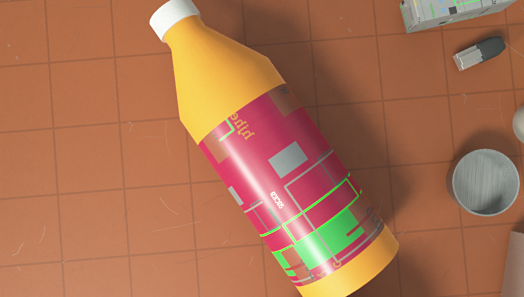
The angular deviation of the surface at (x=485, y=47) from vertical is 89 deg.
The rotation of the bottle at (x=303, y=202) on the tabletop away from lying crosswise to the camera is 55 deg.
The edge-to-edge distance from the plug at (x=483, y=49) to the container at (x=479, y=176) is 5.5 cm.
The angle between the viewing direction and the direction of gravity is 3 deg.
